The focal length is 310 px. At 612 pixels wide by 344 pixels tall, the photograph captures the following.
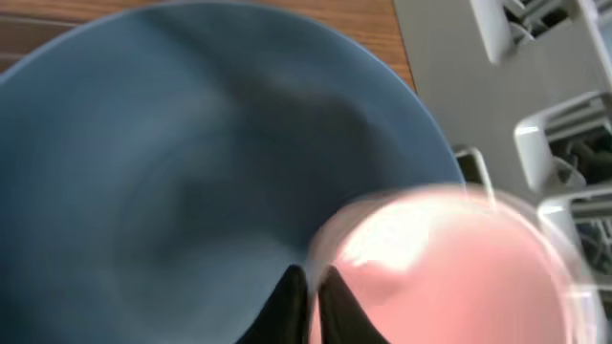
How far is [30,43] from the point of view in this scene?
0.501 ft

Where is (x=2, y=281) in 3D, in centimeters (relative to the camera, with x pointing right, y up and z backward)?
(-10.6, -3.8, -10.7)

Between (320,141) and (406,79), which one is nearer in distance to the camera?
(320,141)

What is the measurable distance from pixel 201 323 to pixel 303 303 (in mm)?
90

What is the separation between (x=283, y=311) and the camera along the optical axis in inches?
2.61

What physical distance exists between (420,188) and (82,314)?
6.41 inches

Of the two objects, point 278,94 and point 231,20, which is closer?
point 231,20

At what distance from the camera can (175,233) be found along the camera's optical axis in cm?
14.9

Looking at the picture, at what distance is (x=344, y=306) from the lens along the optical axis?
0.066 m

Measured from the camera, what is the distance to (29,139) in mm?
113

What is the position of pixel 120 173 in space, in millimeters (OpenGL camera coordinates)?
(-88, 0, -143)

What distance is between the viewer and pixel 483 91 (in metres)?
0.174

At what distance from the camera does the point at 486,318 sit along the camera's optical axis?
0.359 ft

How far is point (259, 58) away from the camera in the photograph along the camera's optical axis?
15.6cm

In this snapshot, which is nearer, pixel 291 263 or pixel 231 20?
pixel 231 20

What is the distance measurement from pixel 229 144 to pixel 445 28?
0.151 metres
